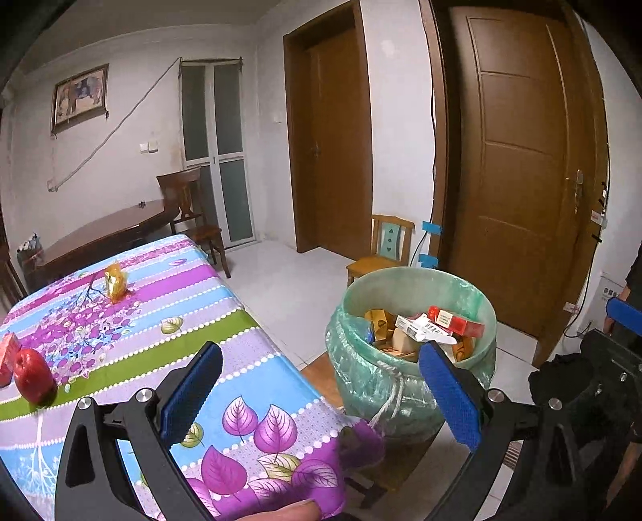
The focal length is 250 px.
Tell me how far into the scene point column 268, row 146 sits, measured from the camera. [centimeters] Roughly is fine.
approx. 213 centimeters
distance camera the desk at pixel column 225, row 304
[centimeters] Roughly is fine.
approx. 35 centimeters
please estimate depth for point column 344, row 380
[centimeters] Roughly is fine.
approx. 27 centimeters
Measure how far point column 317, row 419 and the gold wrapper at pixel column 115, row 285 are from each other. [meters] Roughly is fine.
approx. 0.44 meters
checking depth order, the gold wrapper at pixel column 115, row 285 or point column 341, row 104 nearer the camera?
the gold wrapper at pixel column 115, row 285
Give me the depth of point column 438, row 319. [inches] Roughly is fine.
approx. 13 inches
